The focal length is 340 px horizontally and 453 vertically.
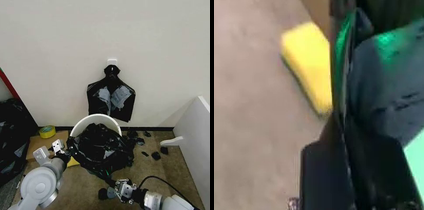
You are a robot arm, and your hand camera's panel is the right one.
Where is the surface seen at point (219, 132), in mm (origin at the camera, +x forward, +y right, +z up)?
(429, -127, -26)

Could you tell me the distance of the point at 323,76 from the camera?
506mm

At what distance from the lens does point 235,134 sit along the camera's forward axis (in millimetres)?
435

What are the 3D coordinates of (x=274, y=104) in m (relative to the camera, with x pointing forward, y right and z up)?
(0.481, -0.063, 0.001)

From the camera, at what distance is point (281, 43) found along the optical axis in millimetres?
521

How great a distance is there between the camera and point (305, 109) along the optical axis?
0.496m

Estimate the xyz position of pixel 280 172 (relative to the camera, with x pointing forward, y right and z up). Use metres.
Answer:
(0.426, -0.050, -0.063)

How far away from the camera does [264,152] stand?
434 millimetres

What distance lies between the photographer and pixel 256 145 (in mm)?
436

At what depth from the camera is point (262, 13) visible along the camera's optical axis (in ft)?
1.842

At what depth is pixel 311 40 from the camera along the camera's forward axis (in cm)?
53.5

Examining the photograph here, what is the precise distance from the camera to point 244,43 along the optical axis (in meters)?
0.520
